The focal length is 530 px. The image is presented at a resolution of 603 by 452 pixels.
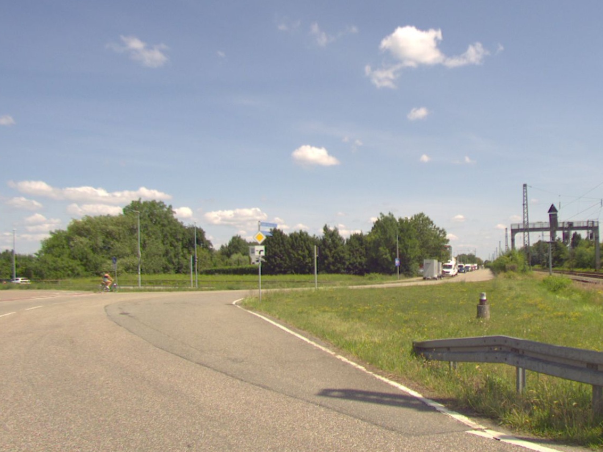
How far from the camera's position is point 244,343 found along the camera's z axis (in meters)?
11.0

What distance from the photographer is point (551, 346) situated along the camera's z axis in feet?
32.9

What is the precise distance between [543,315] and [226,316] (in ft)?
38.3

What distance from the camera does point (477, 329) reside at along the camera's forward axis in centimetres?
1355

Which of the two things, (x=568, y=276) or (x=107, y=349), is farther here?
(x=568, y=276)

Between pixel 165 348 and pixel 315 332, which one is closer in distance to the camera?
pixel 165 348

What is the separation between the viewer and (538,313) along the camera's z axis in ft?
66.2

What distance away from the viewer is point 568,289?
3226cm

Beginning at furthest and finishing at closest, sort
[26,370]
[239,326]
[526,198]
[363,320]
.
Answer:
[526,198] > [363,320] > [239,326] > [26,370]

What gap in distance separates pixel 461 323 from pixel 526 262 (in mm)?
48545

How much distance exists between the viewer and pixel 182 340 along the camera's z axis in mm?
11934

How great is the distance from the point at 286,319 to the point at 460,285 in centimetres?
3084

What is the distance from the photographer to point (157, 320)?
17207 mm

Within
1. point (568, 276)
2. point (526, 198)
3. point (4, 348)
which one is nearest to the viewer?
point (4, 348)

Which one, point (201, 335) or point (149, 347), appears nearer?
point (149, 347)

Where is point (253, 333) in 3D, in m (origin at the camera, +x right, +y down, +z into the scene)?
(-1.11, 2.51, 12.80)

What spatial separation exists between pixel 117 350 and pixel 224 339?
2.16 m

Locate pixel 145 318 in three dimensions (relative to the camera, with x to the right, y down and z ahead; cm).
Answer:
(-515, 303, 1839)

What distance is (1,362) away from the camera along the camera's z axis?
9.75 m

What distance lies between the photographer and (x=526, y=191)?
59.0 metres

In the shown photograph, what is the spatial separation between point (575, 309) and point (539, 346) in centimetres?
1254

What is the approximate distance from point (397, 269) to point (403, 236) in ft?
15.9

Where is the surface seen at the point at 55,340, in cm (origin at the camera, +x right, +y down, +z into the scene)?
(-560, 259, 1289)
